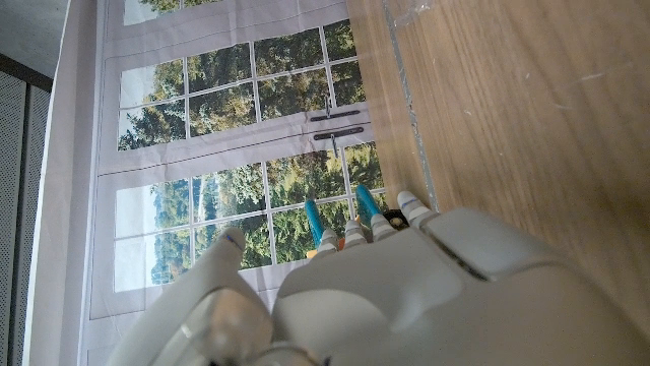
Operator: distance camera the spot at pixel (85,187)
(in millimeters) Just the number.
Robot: 599
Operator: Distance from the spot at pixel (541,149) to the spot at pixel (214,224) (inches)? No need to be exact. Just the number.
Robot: 23
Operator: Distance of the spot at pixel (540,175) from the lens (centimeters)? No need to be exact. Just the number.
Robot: 12
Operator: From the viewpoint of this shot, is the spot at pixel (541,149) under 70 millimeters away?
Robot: No.
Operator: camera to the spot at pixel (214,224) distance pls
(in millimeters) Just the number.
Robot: 554
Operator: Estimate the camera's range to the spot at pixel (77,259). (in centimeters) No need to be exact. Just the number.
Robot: 56
